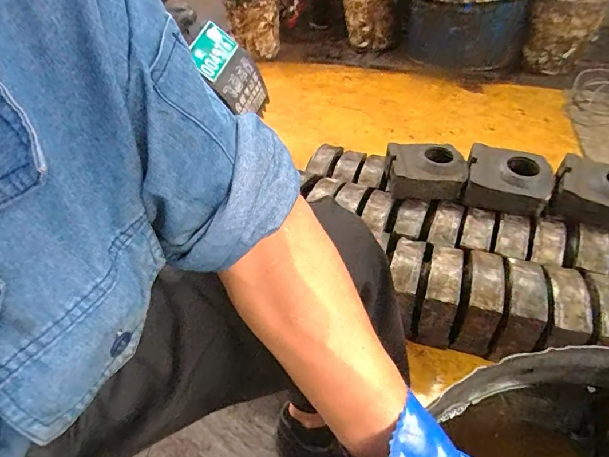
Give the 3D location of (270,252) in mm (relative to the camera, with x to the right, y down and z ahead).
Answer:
(-26, 18, 306)

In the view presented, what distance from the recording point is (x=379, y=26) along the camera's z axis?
2257 mm

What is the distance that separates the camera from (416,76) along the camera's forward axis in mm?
2048

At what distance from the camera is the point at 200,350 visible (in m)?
0.399

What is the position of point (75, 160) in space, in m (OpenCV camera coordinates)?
(-0.128, -0.038, 0.227)

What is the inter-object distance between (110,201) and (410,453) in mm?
255

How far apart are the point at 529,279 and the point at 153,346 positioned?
2.396 feet

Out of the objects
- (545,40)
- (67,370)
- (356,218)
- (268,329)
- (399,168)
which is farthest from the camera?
(545,40)

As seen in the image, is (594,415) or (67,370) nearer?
(67,370)

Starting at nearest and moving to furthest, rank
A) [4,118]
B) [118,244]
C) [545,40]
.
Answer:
1. [4,118]
2. [118,244]
3. [545,40]

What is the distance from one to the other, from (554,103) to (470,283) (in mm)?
1418

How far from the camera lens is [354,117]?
69.08 inches

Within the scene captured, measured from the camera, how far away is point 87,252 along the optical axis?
0.756 ft

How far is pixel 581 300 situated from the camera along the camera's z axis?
0.772 m

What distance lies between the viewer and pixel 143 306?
27.7 centimetres

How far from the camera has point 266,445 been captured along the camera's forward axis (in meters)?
0.758

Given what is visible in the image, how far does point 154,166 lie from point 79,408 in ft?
0.484

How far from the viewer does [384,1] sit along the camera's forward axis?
2.127 m

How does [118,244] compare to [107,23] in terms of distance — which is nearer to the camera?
[107,23]

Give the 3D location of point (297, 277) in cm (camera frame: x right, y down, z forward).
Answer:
(-0.5, 3.6, 30.3)

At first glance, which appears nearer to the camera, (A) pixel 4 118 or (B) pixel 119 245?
(A) pixel 4 118

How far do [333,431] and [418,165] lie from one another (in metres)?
0.814

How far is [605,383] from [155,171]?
21.01 inches
